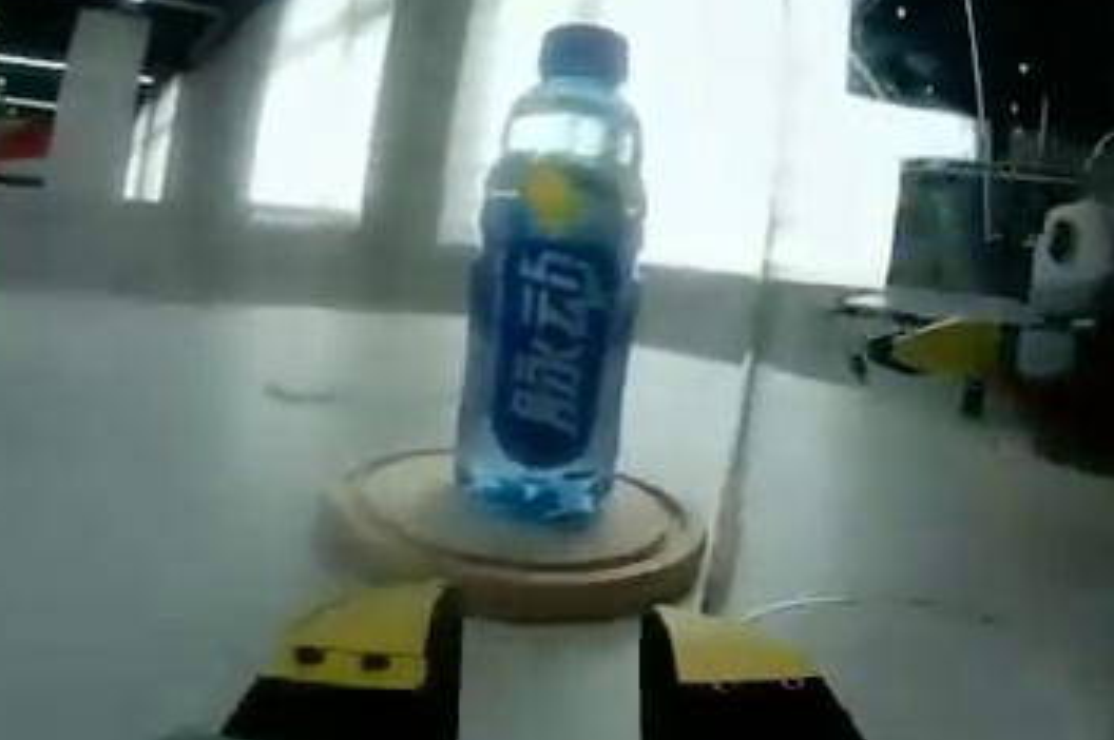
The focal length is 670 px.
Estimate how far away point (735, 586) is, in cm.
26.7
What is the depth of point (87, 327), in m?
0.656
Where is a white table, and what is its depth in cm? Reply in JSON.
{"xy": [26, 498], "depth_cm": 21.6}
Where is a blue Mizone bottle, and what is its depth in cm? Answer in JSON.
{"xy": [555, 317], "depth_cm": 26.0}
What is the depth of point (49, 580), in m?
0.164
